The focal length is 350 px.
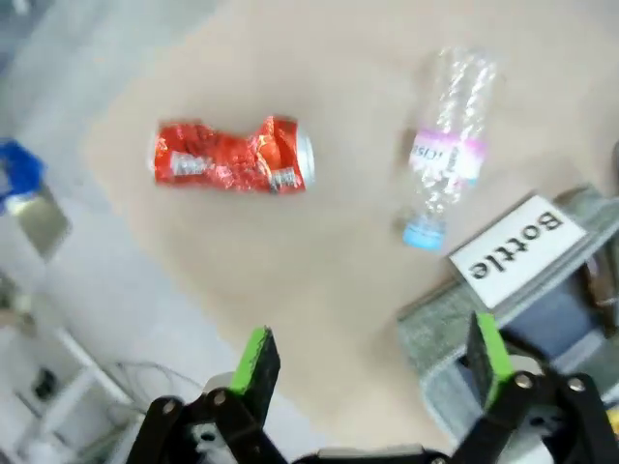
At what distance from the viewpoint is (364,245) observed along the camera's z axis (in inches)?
12.58

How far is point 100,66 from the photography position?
87.7 cm

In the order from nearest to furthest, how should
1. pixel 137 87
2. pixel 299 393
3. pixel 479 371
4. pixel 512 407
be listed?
pixel 512 407
pixel 479 371
pixel 137 87
pixel 299 393

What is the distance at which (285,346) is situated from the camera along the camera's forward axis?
35.2cm

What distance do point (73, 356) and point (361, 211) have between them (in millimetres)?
1542

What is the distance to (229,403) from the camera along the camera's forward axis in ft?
0.31

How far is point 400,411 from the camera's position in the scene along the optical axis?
37.7 cm

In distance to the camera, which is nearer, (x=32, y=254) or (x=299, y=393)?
(x=299, y=393)

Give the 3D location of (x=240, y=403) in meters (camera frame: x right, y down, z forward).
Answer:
(-0.020, 0.049, 0.094)

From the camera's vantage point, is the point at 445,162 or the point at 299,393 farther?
the point at 299,393

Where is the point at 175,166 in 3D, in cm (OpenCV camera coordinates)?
(-10.3, -5.4, 25.4)

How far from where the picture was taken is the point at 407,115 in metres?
0.29

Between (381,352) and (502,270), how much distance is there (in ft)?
0.51

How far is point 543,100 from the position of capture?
27.5 cm

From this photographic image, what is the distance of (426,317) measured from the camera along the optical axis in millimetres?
298

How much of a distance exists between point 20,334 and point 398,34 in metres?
1.89

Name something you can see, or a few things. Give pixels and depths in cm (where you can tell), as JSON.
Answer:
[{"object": "crushed red can", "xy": [233, 159], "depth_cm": 26.2}, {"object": "desk", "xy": [319, 262], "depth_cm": 32.5}, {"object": "clear plastic bottle", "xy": [445, 145]}]
